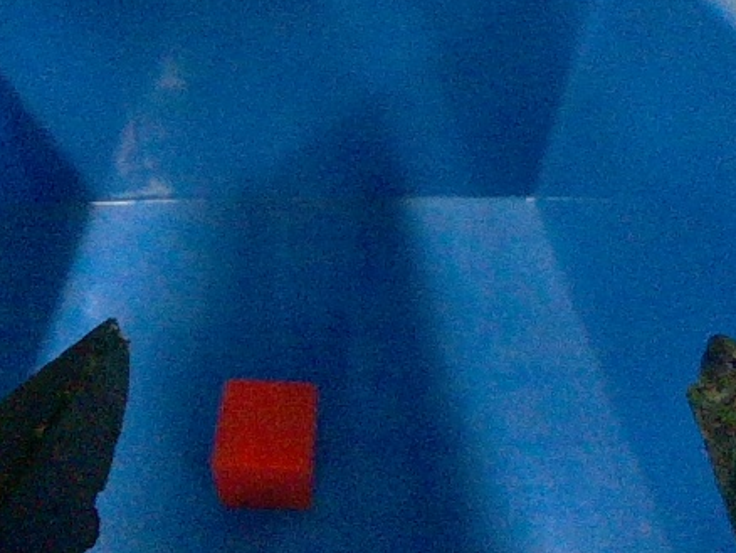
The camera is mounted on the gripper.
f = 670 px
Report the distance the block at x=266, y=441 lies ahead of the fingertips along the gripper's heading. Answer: 93 millimeters
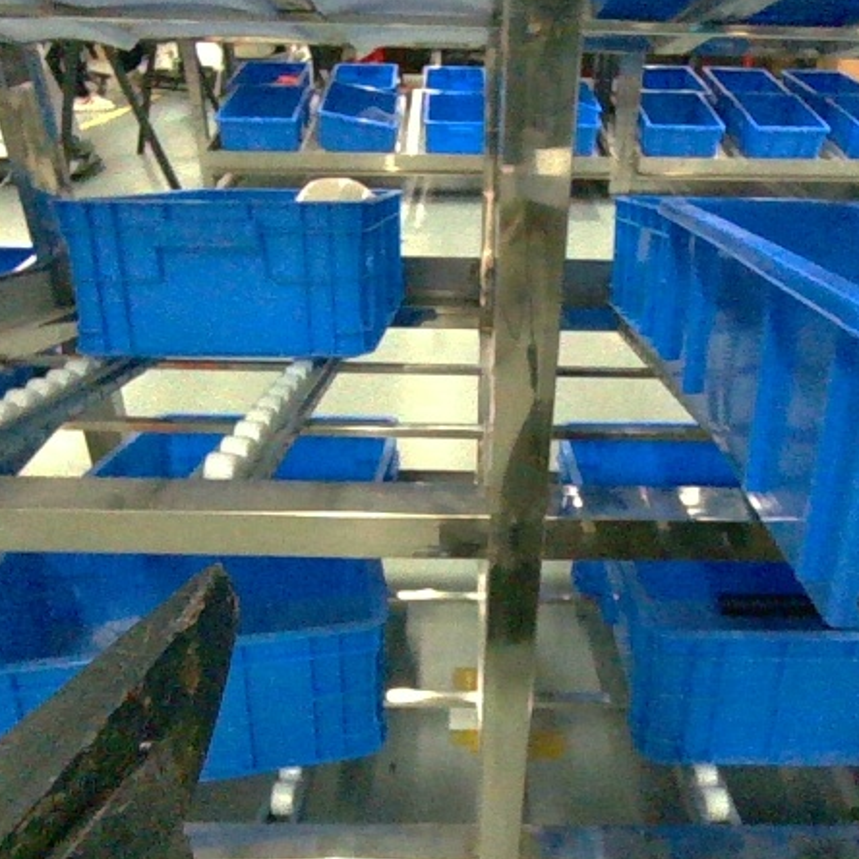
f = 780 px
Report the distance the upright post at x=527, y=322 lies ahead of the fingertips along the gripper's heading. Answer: 331 millimeters
